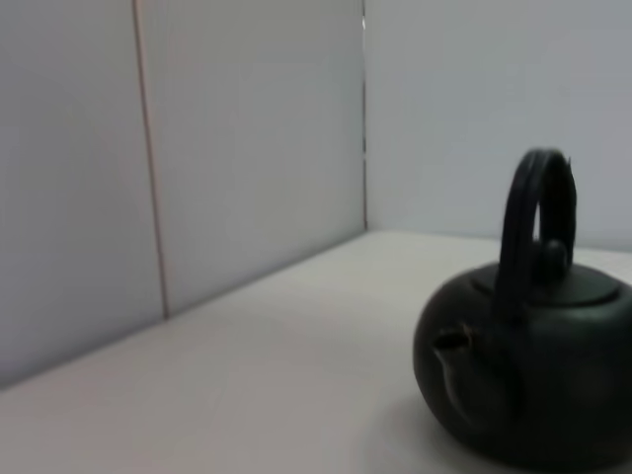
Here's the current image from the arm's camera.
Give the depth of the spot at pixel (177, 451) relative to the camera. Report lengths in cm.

33.7 centimetres

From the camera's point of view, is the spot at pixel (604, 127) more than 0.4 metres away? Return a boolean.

True

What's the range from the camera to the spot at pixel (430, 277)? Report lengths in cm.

63.1 centimetres

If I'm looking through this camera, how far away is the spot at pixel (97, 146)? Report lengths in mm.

464 millimetres

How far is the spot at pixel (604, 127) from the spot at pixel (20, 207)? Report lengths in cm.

61.0 centimetres

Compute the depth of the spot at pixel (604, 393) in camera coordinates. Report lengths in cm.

27.3 centimetres

